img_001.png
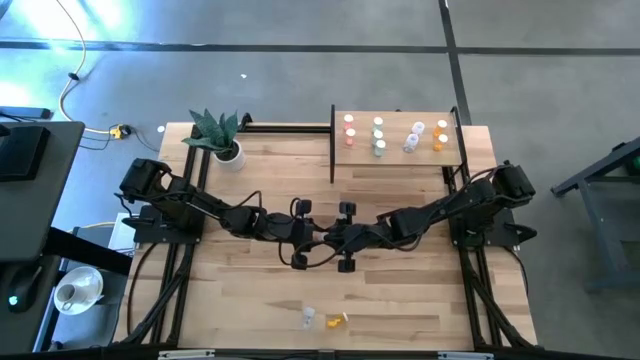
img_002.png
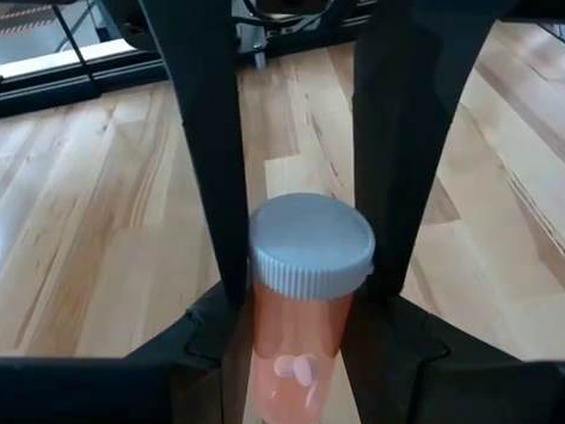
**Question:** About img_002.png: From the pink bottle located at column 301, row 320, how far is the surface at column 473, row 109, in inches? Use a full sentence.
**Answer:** As the crow flies, the pink bottle located at column 301, row 320 to the surface at column 473, row 109 is 13.1 inches.

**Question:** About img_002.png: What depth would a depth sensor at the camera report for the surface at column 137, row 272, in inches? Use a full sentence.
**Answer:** The range from the camera to the surface at column 137, row 272 is 10.9 inches.

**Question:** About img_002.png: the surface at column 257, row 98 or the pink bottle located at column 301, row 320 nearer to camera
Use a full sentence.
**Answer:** Between the surface at column 257, row 98 and the pink bottle located at column 301, row 320, the one closer to the camera is the pink bottle located at column 301, row 320.

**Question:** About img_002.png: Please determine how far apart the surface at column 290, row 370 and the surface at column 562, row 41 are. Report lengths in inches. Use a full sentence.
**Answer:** The distance separating the surface at column 290, row 370 and the surface at column 562, row 41 is roughly 18.6 inches.

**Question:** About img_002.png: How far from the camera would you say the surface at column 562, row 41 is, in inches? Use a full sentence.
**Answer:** From the look of it, the surface at column 562, row 41 is 16.0 inches from the camera.

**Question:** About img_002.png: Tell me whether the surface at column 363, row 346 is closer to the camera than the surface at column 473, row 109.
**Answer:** yes

